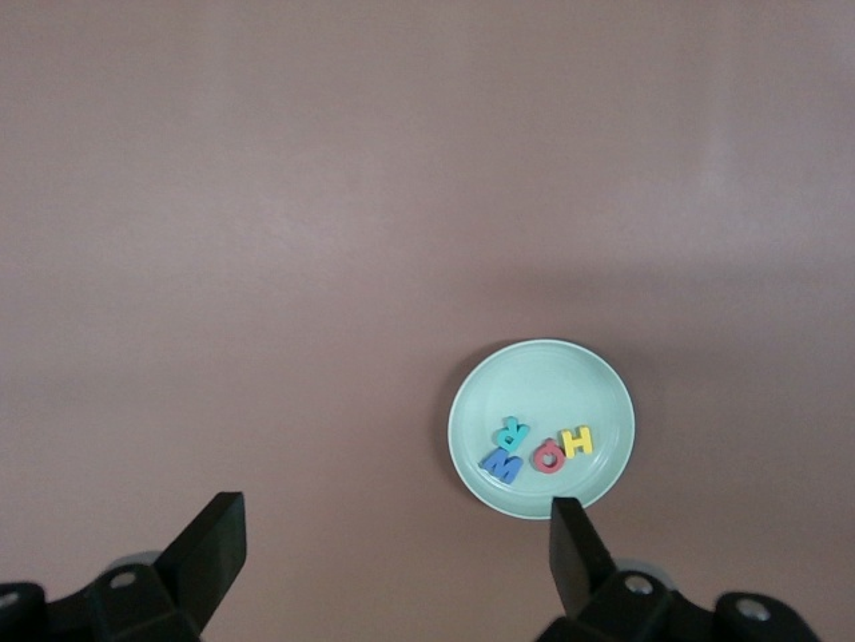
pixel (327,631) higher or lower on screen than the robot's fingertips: lower
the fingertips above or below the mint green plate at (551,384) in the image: below
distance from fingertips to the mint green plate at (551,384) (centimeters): 42.7
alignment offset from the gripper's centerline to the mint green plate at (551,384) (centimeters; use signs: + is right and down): [14.0, 3.6]
